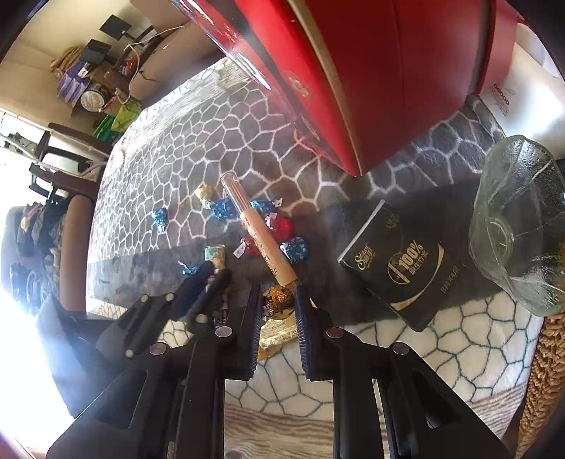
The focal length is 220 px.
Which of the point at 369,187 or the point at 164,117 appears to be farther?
the point at 164,117

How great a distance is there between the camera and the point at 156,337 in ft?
0.479

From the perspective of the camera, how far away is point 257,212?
0.596 feet

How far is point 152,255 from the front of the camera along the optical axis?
272 mm

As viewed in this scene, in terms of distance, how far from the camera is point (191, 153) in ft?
0.900

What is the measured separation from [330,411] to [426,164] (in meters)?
0.221

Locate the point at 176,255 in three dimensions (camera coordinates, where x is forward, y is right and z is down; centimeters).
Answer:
(24.6, -12.4, 2.7)

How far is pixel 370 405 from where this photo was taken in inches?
1.65

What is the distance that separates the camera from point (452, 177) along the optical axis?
129mm

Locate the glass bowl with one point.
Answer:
(515, 226)

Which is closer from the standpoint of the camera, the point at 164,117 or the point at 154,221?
the point at 154,221

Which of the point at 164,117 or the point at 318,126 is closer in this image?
the point at 318,126

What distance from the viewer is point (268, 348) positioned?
6.56 inches

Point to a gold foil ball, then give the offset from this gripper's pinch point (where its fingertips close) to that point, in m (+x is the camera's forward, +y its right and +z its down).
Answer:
(278, 300), offset (-0.011, 0.000, 0.001)

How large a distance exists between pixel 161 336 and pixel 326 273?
231mm

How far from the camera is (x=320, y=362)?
6.5cm

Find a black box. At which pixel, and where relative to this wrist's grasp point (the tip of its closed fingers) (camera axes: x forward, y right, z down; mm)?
(399, 265), offset (-13, 72, -18)

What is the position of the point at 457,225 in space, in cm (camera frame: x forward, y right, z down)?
(12.3, 13.6, -0.6)

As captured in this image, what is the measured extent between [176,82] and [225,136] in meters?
0.839

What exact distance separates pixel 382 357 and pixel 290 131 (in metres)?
0.210
